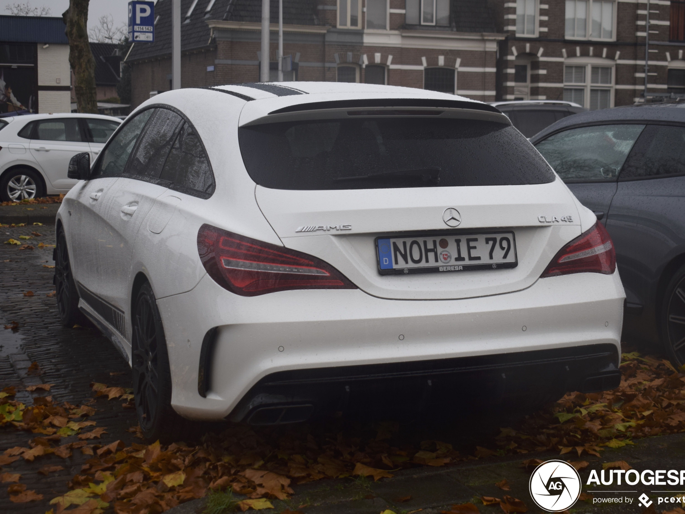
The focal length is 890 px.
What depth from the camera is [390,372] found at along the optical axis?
331 centimetres

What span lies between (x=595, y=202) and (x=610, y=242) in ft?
6.88

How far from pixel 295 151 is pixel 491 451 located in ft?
5.25

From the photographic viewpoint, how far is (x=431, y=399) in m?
3.40

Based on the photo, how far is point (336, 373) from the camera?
3.28 meters

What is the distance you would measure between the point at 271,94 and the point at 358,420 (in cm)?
156

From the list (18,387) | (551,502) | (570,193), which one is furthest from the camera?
(18,387)

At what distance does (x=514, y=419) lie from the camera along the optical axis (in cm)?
442

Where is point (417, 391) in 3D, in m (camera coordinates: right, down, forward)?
(0.28, 0.51, 3.36)

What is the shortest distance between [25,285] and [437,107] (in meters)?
5.92

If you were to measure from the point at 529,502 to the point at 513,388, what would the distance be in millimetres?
464

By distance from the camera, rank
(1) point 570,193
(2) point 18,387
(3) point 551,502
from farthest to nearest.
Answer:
1. (2) point 18,387
2. (1) point 570,193
3. (3) point 551,502

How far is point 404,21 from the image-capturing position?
39.2 metres

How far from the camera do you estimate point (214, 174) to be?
3650 mm

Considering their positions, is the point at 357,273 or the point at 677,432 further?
the point at 677,432

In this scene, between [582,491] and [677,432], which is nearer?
[582,491]

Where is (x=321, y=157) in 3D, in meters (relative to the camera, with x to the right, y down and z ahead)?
(-0.08, -0.39, 3.54)

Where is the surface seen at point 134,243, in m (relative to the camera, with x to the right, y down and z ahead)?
(-0.97, -0.06, 4.17)

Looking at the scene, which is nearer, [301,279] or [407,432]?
[301,279]

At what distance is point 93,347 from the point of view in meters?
5.99

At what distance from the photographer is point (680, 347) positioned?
5139 millimetres

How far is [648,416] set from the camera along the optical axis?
4.43 m

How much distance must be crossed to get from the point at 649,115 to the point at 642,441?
2.62 m
